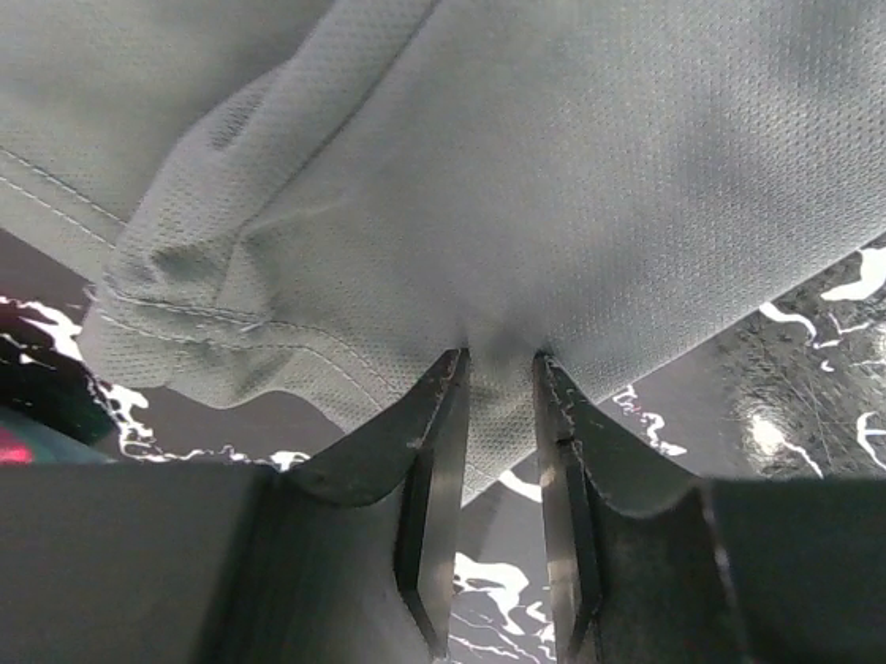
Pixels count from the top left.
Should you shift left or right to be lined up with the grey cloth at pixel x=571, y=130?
right

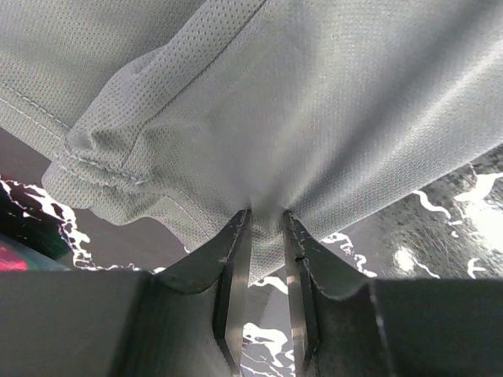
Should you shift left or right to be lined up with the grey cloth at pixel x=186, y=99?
left

